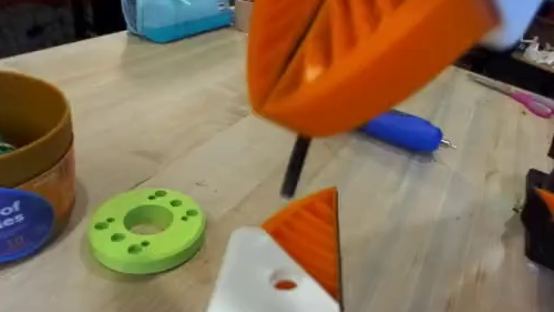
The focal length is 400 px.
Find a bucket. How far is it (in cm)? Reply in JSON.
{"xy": [32, 173], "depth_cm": 27.0}
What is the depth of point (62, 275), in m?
0.301
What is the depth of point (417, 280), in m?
0.374
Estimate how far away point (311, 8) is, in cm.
11.0
